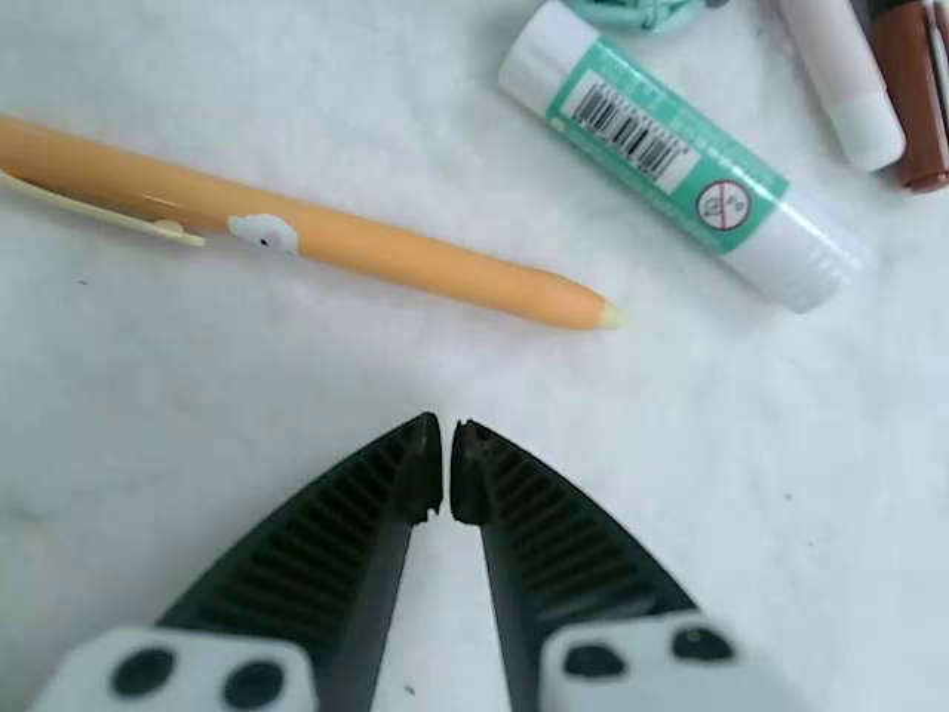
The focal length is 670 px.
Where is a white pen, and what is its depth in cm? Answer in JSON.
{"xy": [838, 76], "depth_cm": 15.2}
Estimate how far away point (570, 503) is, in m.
0.109
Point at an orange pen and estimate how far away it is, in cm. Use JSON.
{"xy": [298, 223], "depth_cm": 13.1}
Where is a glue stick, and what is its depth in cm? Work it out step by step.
Pixel: (682, 156)
Edge pixels: (517, 34), (838, 286)
Size in the image = sqrt((838 - 517)^2 + (286 - 34)^2) = 408 px
Actual size ≈ 8.9 cm
Depth = focal length * actual size / size in the image = 670 * 8.9 / 408 = 14.6 cm
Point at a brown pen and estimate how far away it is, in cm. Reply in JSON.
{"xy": [908, 104], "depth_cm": 15.5}
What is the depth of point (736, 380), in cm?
15.7
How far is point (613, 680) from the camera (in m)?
0.074
